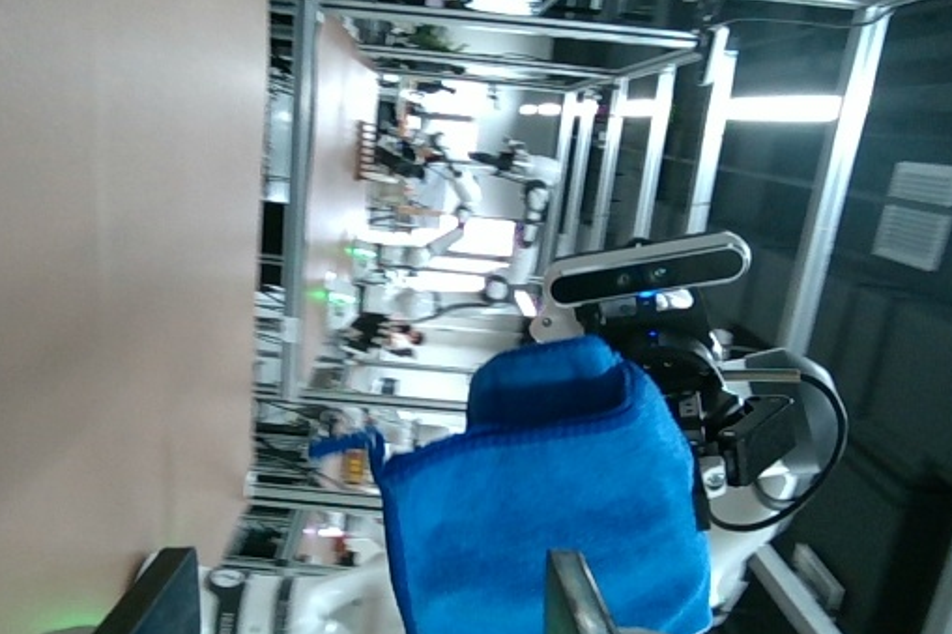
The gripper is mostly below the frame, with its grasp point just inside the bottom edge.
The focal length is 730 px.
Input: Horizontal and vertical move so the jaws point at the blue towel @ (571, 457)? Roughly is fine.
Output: 6 centimeters right, 1 centimeter up
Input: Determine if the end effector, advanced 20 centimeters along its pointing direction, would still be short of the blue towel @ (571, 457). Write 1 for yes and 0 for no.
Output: 0
